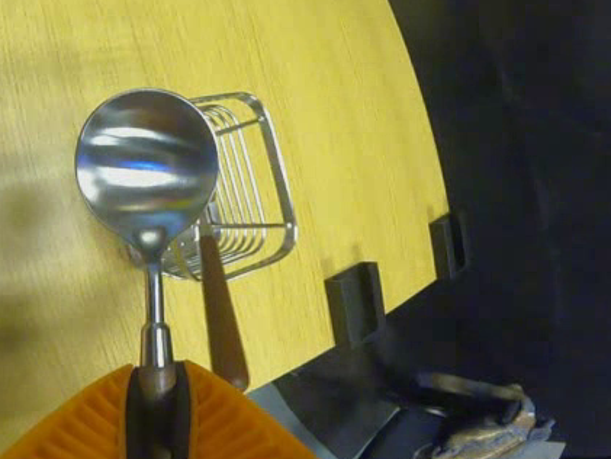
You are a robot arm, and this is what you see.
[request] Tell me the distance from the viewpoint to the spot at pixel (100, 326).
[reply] 285 mm
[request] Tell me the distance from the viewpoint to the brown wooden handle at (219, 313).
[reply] 195 mm
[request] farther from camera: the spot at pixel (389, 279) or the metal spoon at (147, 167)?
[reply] the spot at pixel (389, 279)
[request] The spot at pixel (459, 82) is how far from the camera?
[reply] 782 mm
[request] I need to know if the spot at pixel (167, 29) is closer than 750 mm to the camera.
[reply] yep
